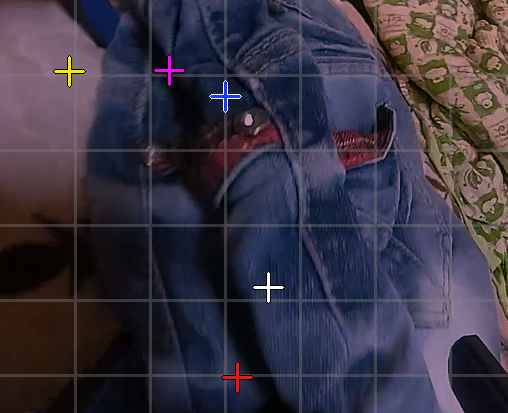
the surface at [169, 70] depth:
14.0 centimeters
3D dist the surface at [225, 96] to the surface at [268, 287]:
5.8 centimeters
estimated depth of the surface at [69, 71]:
14.1 centimeters
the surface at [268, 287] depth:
10.4 centimeters
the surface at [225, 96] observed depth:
12.0 centimeters
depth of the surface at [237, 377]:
10.6 centimeters
